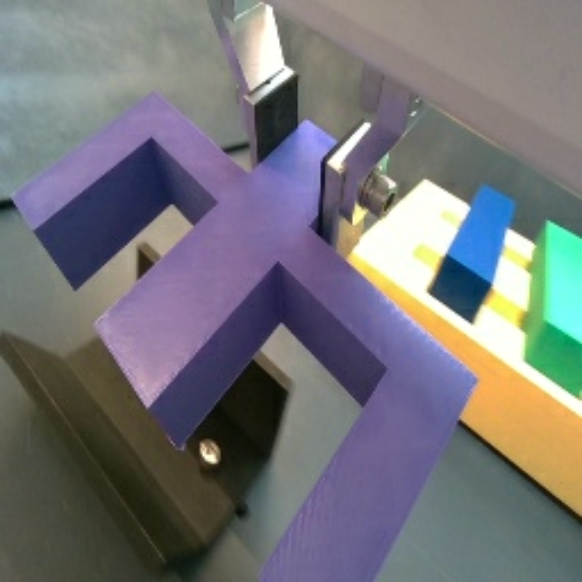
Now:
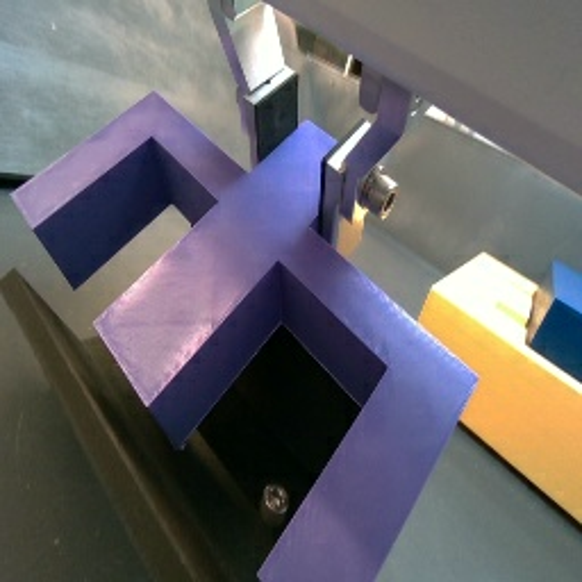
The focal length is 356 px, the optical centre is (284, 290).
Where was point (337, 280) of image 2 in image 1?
moved
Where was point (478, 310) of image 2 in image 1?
[389, 266]
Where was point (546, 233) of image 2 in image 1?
[484, 154]
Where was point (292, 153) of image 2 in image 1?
moved
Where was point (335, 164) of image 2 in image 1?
moved
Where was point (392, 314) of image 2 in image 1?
moved
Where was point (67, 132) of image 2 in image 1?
[24, 149]
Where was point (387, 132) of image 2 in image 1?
on the gripper
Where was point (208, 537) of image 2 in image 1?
[163, 486]
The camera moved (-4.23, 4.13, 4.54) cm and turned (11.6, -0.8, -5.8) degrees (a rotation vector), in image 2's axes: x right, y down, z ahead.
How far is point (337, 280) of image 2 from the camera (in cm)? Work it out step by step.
Same point in image 1: it moved, so can't triangulate
Depth by eye ≈ 11.3 cm
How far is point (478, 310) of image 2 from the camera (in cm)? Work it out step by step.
Same point in image 1: (389, 266)
Lens distortion: small
Corrected for the turn = (389, 266) rotated by (-11.6, 0.8, 5.8) degrees = (394, 350)
Disparity in x = 394 - 478 = -84 px
Pixels from centre = 394 - 284 = 110 px
Depth = (focal length × move right - pixels from centre × move ahead) / disparity = (356 × (-4.23) - 110 × 4.54) / (-84) = (-1505.88 - 499.4) / (-84) = -2005.28 / (-84) = 23.9 cm
